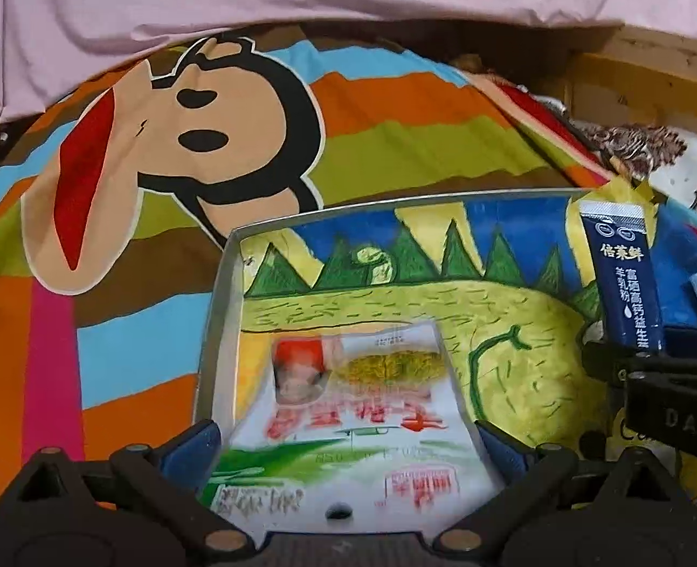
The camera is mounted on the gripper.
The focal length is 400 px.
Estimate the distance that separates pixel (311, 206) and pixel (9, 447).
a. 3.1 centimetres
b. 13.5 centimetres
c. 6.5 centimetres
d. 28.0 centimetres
d
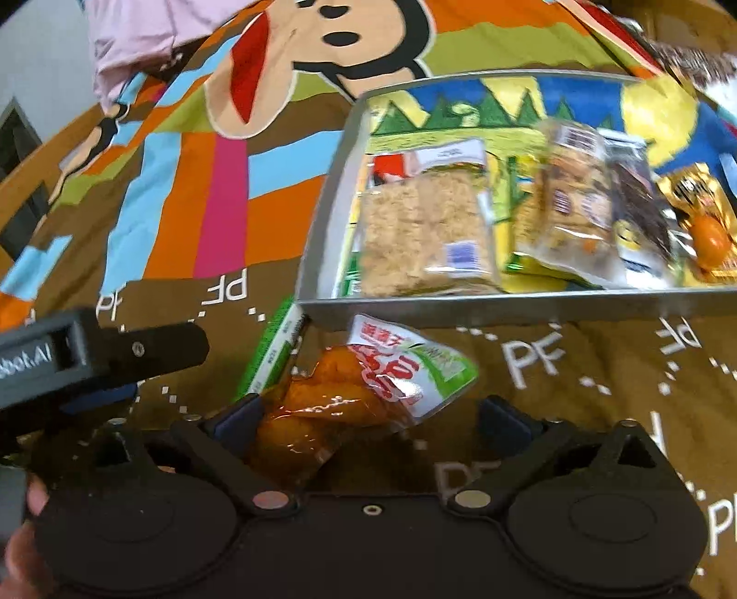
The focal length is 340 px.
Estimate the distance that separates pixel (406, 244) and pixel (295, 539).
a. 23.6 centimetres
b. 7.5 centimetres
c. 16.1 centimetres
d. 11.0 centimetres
c
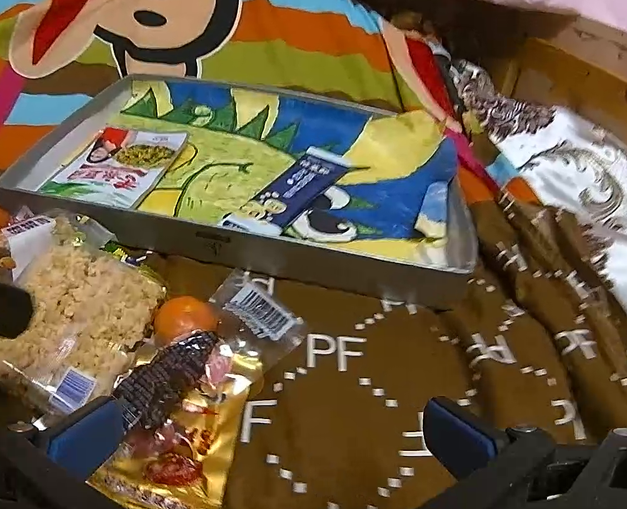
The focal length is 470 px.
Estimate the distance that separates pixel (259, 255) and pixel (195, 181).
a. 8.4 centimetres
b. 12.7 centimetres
b
